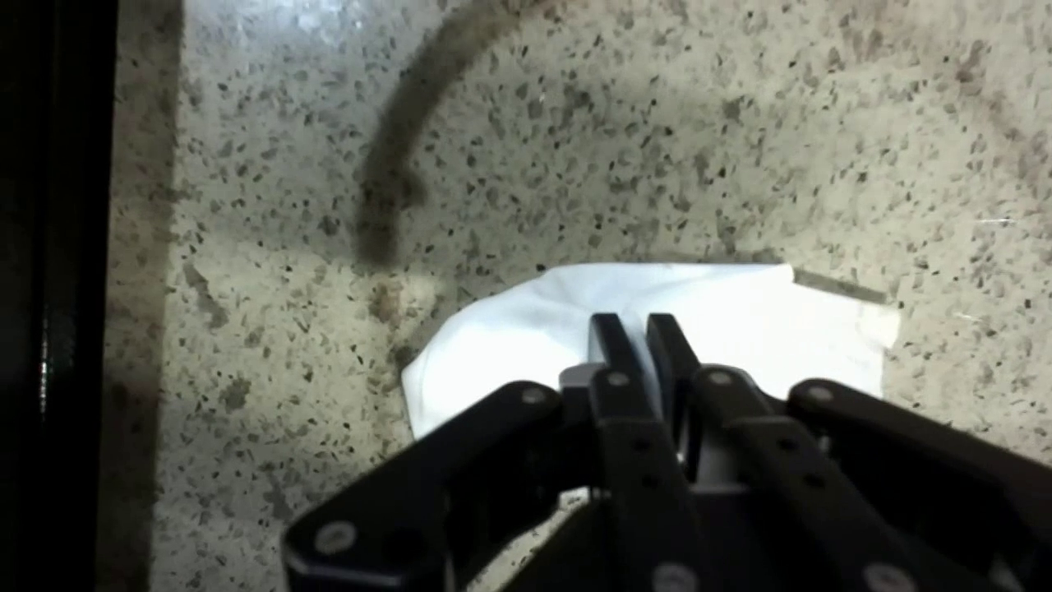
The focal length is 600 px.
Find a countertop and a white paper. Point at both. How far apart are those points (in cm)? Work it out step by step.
Countertop: at (271, 164), depth: about 19.0 cm
White paper: at (509, 346), depth: about 18.6 cm
Gap in the image plane: about 9.4 cm
Depth gap = 19.0 - 18.6 = 0.4 cm
Distance = sqrt(gap in the image plane^2 + depth gap^2) = sqrt(9.4^2 + 0.4^2) = 9.4 cm
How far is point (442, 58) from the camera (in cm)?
18.6
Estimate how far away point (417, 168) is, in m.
0.191
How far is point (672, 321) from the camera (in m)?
0.162
